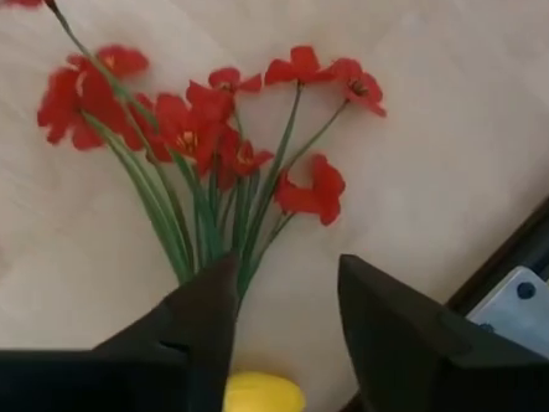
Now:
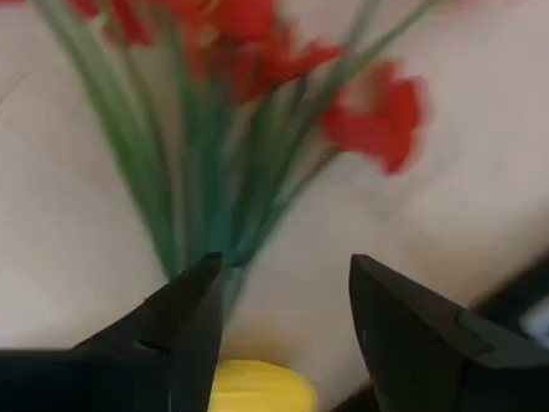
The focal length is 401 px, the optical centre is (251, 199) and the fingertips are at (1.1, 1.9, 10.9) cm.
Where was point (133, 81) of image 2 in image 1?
[163, 183]
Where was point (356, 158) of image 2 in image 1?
[305, 217]
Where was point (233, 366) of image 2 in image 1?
[242, 375]
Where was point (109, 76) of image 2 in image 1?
[149, 179]
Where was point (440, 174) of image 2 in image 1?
[368, 223]
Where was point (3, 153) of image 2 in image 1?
[89, 234]
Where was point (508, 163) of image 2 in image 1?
[418, 211]
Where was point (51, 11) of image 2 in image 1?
[116, 149]
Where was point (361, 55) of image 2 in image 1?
[295, 152]
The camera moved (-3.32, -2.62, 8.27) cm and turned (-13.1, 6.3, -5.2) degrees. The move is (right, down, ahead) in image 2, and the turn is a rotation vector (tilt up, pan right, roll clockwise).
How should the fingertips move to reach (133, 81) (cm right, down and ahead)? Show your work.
Match in image 1: (163, 183)
Lens distortion: small
Corrected for the turn = (163, 183) rotated by (13.1, -6.3, 5.2) degrees = (117, 76)
Disparity in x = 117 - 133 = -16 px
Pixels from centre = 117 - 251 = -134 px
Depth = (focal length · move right - pixels from centre · move ahead) / disparity = (401 · (-3.32) - (-134) · 8.27) / (-16) = (-1331.32 - (-1108.18)) / (-16) = -223.14 / (-16) = 13.9 cm
Right of the camera = (x - centre x) · depth / focal length = (133 - 251) · 13.9 / 401 = -4.1 cm
Down from the camera = (y - centre y) · depth / focal length = (81 - 199) · 13.9 / 401 = -4.1 cm
Offset = (right, down, depth) - fingertips = (-4.1, -4.1, 13.9) - (1.1, 1.9, 10.9) = (-5.2, -6.0, 3.0) cm
Would closing now pinch that exact spot? no
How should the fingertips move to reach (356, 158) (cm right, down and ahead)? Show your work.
Match in image 1: (305, 217)
Lens distortion: small
Corrected for the turn = (305, 217) rotated by (13.1, -6.3, 5.2) degrees = (263, 128)
Disparity in x = 263 - 356 = -93 px
Pixels from centre = 263 - 251 = 12 px
Depth = (focal length · move right - pixels from centre · move ahead) / disparity = (401 · (-3.32) - 12 · 8.27) / (-93) = (-1331.32 - 99.24) / (-93) = -1430.56 / (-93) = 15.4 cm
Right of the camera = (x - centre x) · depth / focal length = (356 - 251) · 15.4 / 401 = 4.0 cm
Down from the camera = (y - centre y) · depth / focal length = (158 - 199) · 15.4 / 401 = -1.6 cm
Offset = (right, down, depth) - fingertips = (4.0, -1.6, 15.4) - (1.1, 1.9, 10.9) = (2.9, -3.5, 4.5) cm
Would closing now pinch that exact spot? no
